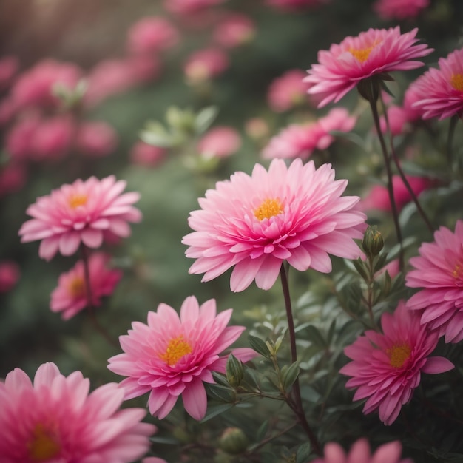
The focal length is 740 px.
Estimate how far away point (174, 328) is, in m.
0.275
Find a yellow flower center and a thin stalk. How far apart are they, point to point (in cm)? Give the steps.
Yellow flower center: pixel (43, 444), depth ~ 23.0 cm
Thin stalk: pixel (296, 384), depth ~ 26.9 cm
Gap across the image ~ 8.3 cm
Depth gap = 26.9 - 23.0 = 3.9 cm
Distance = sqrt(gap across the image**2 + depth gap**2) = sqrt(8.3**2 + 3.9**2) = 9.2 cm
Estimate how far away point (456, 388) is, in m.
0.286
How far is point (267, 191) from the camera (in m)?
0.282
